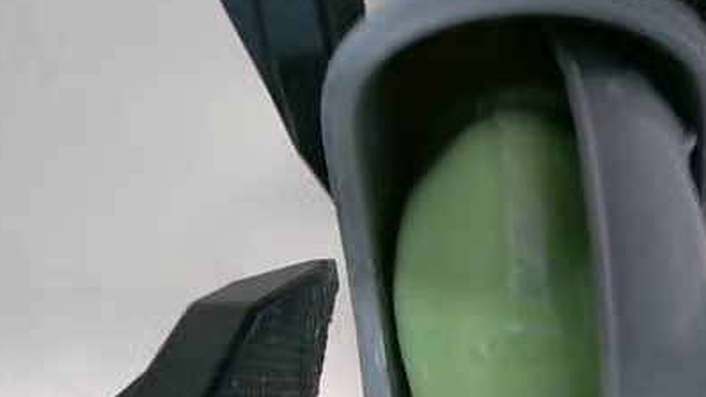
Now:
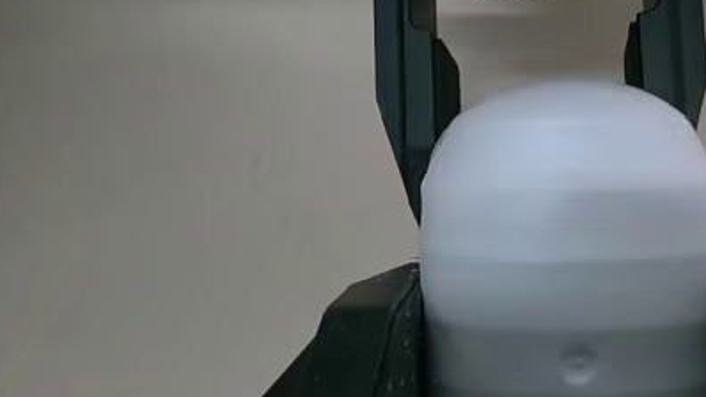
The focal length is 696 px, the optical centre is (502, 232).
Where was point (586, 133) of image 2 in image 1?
moved
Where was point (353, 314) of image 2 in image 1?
on the gripper
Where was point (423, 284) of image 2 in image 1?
on the gripper
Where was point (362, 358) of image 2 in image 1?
on the gripper
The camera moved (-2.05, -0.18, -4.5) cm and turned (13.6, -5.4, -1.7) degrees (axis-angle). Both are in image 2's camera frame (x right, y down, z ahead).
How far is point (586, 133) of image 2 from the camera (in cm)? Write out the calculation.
Same point in image 1: it moved, so can't triangulate
Estimated depth ≈ 8.4 cm
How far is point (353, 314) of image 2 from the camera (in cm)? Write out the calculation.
Same point in image 1: it moves with the camera, so can't triangulate
Estimated depth ≈ 7.5 cm
